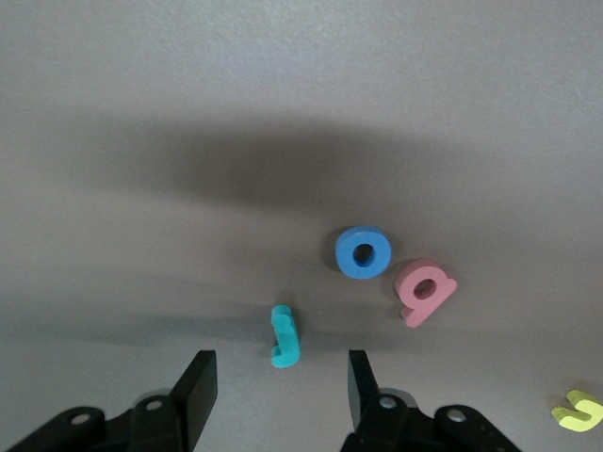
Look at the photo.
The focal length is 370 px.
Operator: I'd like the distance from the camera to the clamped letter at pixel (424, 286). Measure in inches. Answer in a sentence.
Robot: The z-distance from the camera to the clamped letter at pixel (424, 286) is 7.1 inches.
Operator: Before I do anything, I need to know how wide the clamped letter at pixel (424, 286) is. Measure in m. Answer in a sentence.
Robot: Edge to edge, the clamped letter at pixel (424, 286) spans 0.024 metres.
